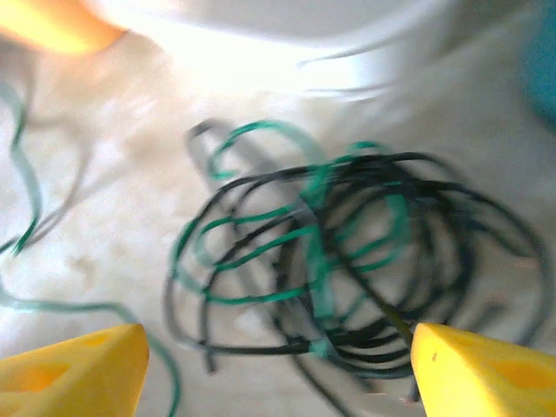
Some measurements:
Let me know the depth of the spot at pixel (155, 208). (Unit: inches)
7.5 in
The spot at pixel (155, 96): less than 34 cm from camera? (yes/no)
yes
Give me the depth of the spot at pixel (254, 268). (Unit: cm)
16.7 cm
